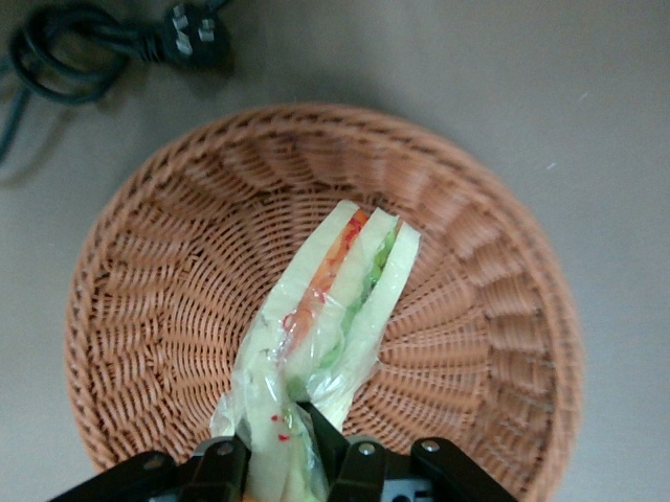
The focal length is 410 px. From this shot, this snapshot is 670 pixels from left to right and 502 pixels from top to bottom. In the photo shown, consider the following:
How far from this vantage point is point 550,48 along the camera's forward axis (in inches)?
9.40

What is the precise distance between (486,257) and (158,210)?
192 millimetres

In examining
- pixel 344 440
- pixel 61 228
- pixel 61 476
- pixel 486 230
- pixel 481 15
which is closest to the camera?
pixel 344 440

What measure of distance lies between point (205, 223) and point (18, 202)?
6.14 inches

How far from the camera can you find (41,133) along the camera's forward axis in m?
0.288

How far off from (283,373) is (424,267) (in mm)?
128

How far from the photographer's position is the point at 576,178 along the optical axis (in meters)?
0.244

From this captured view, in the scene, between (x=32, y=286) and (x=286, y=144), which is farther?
(x=32, y=286)

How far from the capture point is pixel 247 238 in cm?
26.4

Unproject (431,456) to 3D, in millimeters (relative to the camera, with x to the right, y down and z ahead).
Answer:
(25, 52, 106)

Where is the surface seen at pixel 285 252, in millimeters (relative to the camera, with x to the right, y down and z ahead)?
(-34, -2, 262)

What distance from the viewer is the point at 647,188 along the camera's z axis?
9.44 inches

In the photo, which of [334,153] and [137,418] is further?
[137,418]

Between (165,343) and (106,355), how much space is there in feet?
0.121

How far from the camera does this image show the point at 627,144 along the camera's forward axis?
0.239m

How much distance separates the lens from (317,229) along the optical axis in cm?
21.8

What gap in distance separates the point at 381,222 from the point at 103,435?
0.210 m

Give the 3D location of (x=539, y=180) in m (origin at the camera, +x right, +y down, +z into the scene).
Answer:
(0.124, -0.046, 0.248)

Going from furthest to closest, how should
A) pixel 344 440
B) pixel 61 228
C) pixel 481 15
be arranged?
pixel 61 228, pixel 481 15, pixel 344 440

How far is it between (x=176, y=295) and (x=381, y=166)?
15.7 cm

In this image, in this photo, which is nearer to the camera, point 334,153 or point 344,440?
point 344,440

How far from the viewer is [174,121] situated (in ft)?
0.901

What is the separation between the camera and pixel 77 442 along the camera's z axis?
312 mm
